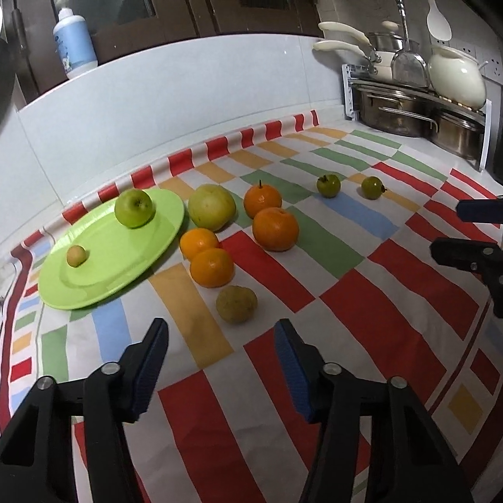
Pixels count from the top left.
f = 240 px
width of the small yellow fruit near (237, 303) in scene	2.8 centimeters
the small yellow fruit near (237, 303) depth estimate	15.8 centimeters
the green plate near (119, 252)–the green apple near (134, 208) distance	5.6 centimeters
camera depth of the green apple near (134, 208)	26.9 centimeters
